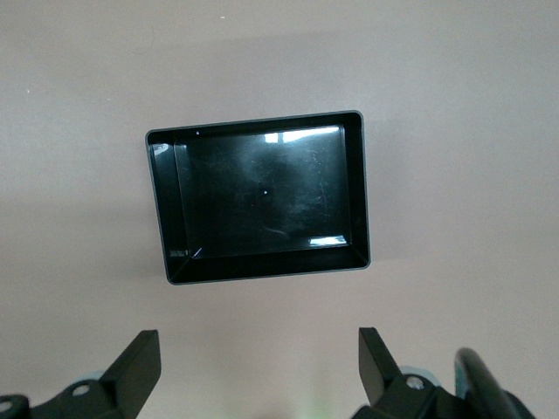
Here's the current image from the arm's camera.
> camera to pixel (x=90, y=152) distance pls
23.8 in
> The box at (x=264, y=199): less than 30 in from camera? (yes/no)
Yes
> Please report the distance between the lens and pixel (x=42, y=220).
24.7 in
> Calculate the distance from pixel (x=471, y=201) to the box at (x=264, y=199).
14.6 in
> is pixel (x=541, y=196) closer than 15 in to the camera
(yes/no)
No
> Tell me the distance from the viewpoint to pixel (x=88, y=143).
23.7 in
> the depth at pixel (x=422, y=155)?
23.3 in
